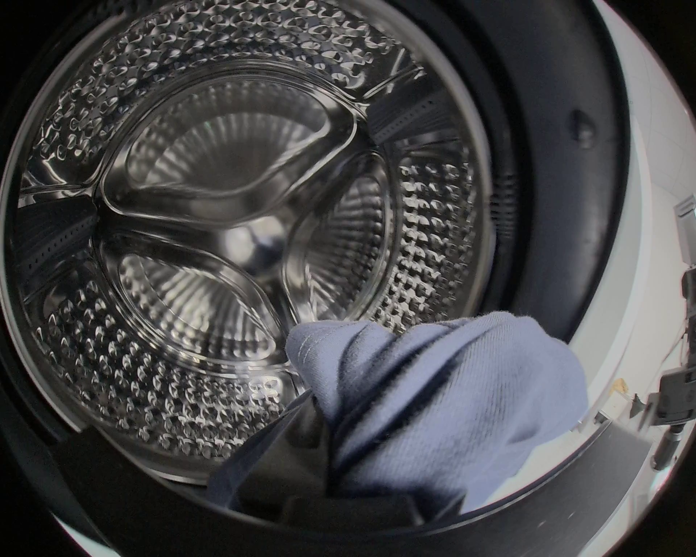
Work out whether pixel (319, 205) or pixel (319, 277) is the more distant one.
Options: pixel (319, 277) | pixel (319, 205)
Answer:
pixel (319, 277)
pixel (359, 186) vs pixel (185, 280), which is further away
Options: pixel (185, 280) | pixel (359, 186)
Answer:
pixel (359, 186)
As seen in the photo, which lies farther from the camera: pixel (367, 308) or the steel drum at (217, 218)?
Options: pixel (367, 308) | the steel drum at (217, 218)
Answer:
pixel (367, 308)
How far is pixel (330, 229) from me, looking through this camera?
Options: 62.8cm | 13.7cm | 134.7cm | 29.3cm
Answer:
29.3cm
